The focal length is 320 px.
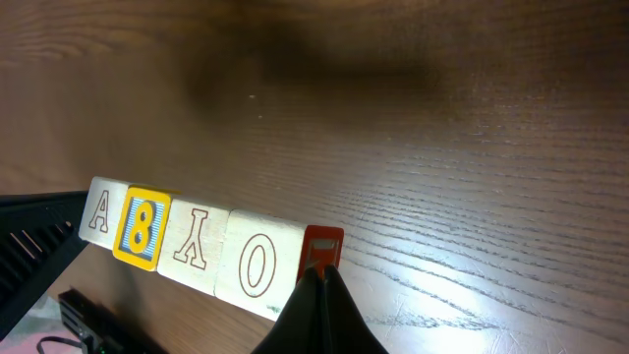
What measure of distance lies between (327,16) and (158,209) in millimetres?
157

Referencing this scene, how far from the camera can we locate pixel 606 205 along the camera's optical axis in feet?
0.474

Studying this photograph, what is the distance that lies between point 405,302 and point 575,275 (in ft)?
0.306

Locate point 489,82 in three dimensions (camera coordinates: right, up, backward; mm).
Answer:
(91, 48, -162)

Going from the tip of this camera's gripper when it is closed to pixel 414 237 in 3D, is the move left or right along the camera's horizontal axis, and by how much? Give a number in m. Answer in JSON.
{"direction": "right", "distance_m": 0.064}

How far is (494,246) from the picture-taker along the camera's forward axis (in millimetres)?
174

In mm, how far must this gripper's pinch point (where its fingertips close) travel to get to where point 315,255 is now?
12

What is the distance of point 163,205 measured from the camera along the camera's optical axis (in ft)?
0.426

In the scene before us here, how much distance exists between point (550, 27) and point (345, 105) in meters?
0.111

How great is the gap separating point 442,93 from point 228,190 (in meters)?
0.193

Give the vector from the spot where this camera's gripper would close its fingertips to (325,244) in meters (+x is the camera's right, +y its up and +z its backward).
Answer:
(0.005, 0.012, -0.010)

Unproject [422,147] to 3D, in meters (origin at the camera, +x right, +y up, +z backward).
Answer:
(0.065, 0.017, -0.186)

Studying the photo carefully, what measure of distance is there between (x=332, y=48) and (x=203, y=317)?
11.94 inches

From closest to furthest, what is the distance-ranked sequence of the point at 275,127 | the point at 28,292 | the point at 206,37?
the point at 28,292
the point at 275,127
the point at 206,37

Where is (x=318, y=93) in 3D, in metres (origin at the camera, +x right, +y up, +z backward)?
(0.005, 0.056, -0.218)

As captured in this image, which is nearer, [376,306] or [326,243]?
[326,243]

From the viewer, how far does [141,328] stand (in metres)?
0.438

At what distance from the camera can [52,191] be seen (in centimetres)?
53.4

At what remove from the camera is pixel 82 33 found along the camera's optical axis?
1.272ft

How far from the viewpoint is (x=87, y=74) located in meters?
0.397

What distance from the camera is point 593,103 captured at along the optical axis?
0.141 m

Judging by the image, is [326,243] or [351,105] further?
[351,105]

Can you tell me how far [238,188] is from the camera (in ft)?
0.915

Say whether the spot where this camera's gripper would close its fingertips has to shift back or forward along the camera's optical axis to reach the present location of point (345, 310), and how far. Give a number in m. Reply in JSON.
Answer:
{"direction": "back", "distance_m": 0.027}

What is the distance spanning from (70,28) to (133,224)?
0.409 m

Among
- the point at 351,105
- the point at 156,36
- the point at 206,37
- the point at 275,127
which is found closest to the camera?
the point at 351,105

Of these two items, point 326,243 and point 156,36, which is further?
point 156,36
